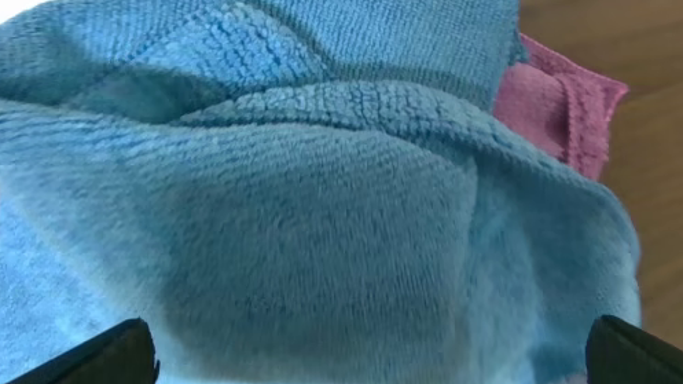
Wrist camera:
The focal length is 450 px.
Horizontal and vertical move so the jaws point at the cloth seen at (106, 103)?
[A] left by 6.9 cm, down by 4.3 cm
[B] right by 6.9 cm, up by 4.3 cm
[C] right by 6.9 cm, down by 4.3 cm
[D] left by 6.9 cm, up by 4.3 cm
[D] left by 6.9 cm, up by 4.3 cm
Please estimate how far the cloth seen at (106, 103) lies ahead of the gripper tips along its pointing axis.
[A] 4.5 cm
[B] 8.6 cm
[A] 4.5 cm
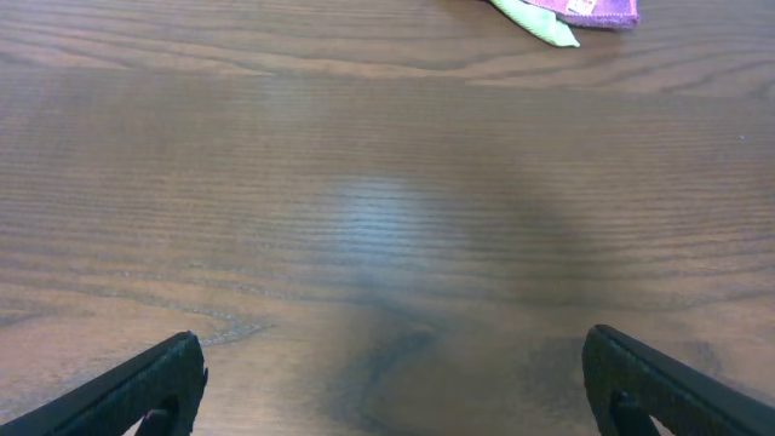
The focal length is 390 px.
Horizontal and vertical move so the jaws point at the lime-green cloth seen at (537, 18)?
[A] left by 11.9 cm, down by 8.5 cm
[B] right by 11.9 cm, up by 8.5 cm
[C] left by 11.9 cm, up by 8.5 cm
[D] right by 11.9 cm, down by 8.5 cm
[B] right by 11.9 cm, up by 8.5 cm
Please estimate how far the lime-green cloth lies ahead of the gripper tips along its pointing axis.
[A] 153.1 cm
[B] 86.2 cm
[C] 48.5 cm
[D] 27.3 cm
[D] 27.3 cm
